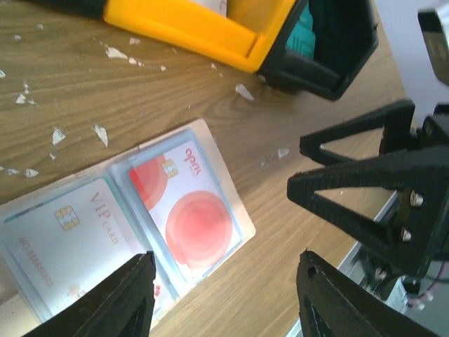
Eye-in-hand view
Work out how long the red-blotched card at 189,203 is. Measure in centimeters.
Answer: 8.5 cm
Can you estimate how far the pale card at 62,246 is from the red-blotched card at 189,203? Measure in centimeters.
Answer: 8.0 cm
